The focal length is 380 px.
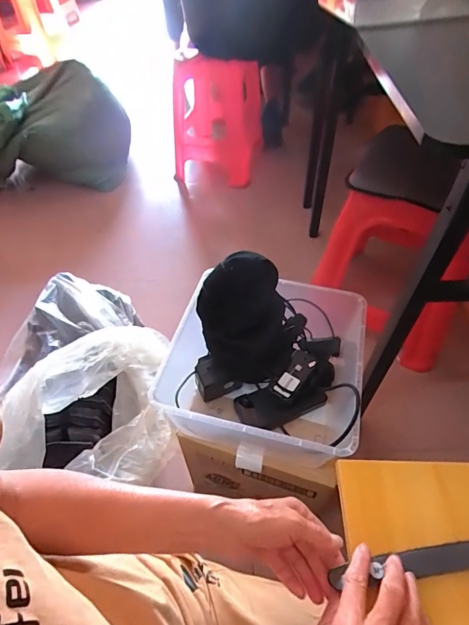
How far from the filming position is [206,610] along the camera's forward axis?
40.8cm

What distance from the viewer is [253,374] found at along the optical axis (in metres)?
0.668

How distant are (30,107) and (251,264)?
1.601m

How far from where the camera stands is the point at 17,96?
1754mm

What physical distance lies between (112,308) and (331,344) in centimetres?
49.5

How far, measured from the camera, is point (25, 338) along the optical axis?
0.833 meters

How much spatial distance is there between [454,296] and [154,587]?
562 millimetres

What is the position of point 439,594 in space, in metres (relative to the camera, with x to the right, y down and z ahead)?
(0.184, 0.254, 0.344)

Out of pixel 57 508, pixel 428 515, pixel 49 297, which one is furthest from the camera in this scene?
pixel 49 297

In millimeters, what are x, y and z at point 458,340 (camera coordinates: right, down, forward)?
(585, 73, 1001)

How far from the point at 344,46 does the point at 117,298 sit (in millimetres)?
856

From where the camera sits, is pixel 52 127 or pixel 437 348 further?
pixel 52 127

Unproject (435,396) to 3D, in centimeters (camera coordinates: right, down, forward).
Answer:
(53.6, 22.4, 102.2)

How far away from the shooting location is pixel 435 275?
0.543 m

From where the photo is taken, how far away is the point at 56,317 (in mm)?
844

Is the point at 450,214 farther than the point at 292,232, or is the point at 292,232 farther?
the point at 292,232

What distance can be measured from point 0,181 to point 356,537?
1.904m

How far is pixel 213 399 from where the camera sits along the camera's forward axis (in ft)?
2.325

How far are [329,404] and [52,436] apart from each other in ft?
1.660

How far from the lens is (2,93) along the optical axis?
5.961 feet

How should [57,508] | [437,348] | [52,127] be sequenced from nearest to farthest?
1. [57,508]
2. [437,348]
3. [52,127]

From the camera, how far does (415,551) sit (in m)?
0.365

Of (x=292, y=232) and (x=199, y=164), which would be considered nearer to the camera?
(x=199, y=164)
